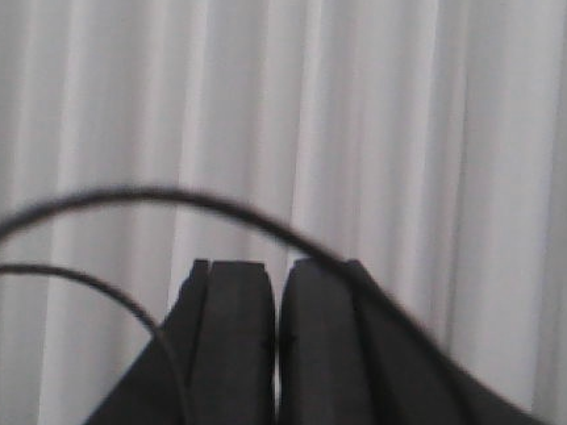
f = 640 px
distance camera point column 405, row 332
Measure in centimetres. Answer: roughly 9.2 cm
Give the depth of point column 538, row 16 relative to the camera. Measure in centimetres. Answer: roughly 72.1 cm
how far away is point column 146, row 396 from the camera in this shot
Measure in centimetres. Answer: roughly 7.9 cm
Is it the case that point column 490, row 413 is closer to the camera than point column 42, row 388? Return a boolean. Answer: true
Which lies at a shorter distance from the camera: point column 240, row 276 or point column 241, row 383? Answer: point column 241, row 383
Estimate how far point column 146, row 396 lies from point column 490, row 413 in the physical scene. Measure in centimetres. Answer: roughly 3.9 cm
